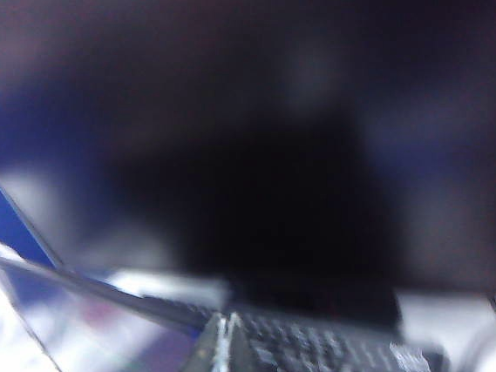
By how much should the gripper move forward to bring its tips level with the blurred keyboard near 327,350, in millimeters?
186 millimeters
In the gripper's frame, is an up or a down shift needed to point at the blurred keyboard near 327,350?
down
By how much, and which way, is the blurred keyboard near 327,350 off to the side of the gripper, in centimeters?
7.1 centimeters right
